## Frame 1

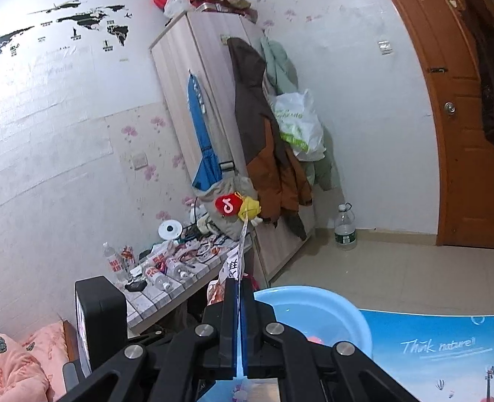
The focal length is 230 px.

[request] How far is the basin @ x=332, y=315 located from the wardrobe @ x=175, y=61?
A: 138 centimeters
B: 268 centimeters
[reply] A
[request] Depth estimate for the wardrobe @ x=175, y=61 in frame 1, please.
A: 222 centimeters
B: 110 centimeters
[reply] B
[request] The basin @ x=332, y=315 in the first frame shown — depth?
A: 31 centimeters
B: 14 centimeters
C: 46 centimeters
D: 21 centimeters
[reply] A
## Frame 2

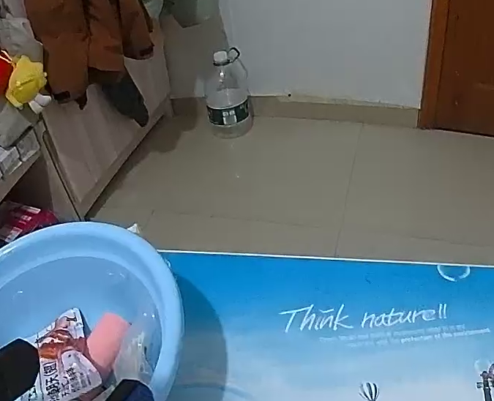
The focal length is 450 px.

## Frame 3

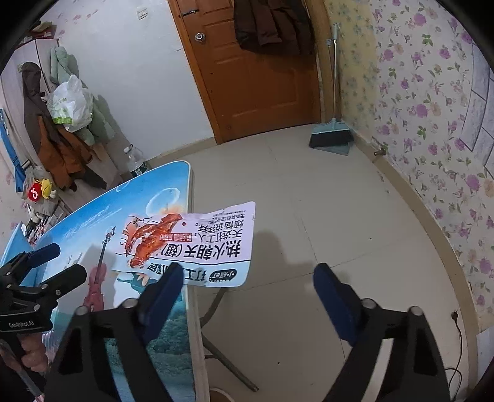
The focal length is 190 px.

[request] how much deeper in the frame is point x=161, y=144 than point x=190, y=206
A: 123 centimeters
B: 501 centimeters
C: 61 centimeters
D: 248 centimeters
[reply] A
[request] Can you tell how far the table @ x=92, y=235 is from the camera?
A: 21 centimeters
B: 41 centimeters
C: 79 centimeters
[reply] A
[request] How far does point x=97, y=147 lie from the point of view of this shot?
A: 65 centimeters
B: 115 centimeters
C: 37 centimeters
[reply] B
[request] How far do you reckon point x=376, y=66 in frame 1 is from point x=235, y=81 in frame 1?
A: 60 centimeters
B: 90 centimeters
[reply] B
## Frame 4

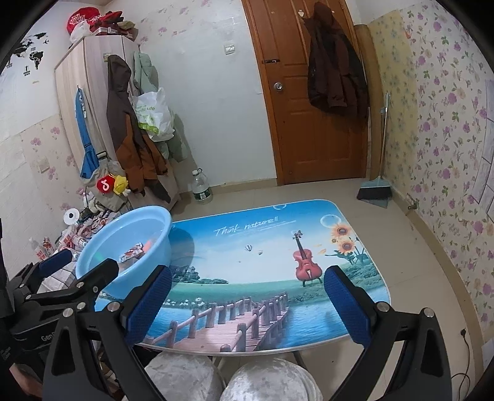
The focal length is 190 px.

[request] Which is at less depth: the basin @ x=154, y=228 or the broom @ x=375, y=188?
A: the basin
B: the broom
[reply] A
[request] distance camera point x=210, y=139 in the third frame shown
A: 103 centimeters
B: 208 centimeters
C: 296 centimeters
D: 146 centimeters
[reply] D
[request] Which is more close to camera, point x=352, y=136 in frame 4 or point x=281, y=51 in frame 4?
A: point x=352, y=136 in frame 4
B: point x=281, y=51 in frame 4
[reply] B
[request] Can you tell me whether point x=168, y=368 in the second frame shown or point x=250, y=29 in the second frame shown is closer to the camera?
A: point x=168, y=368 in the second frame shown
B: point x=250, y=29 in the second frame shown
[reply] A
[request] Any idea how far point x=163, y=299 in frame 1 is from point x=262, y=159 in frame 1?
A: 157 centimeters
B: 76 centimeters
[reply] B
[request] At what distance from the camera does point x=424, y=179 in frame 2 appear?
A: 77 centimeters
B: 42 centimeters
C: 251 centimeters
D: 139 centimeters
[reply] D
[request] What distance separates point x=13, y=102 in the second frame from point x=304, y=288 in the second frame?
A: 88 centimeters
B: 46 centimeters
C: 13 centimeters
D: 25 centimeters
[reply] A
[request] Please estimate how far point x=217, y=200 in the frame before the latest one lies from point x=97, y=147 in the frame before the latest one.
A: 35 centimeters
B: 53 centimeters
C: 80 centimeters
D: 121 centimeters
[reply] D
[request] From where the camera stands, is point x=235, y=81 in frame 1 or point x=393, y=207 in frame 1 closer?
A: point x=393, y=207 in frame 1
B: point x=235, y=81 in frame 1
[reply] B
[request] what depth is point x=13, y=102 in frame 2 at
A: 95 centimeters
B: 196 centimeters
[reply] A
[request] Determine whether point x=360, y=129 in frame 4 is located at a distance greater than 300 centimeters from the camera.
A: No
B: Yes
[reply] A
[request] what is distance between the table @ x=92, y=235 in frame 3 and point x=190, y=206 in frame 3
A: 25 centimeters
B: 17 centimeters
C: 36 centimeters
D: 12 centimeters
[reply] B
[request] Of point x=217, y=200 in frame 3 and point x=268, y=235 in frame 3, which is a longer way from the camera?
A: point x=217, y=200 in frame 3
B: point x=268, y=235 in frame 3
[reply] A
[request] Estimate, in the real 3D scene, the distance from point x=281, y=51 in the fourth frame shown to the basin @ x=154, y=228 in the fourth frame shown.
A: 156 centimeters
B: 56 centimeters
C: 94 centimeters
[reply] A
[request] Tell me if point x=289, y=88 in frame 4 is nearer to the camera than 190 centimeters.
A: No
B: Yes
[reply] B
